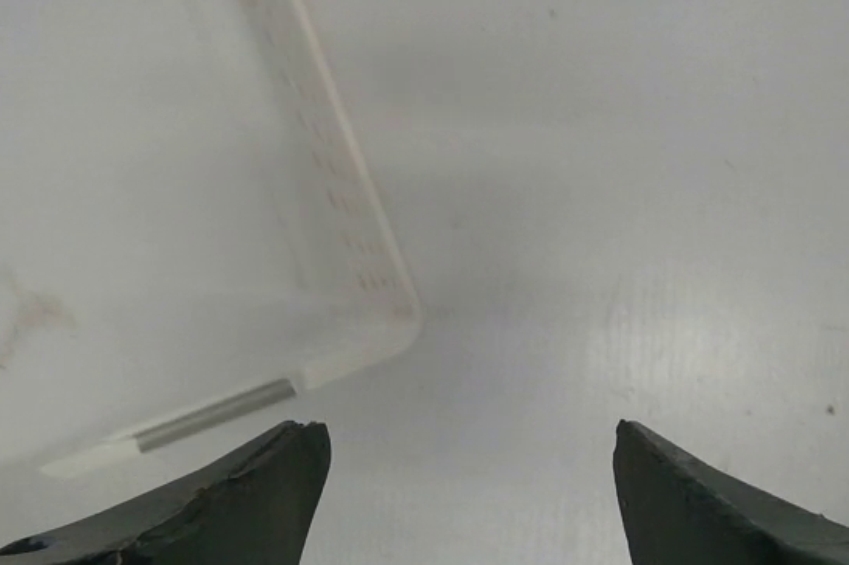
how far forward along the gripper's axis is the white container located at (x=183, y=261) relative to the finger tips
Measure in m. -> 0.130 m
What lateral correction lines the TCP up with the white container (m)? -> 0.130 m to the left
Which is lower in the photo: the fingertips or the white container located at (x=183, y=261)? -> the fingertips
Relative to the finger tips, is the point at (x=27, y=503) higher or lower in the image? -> lower
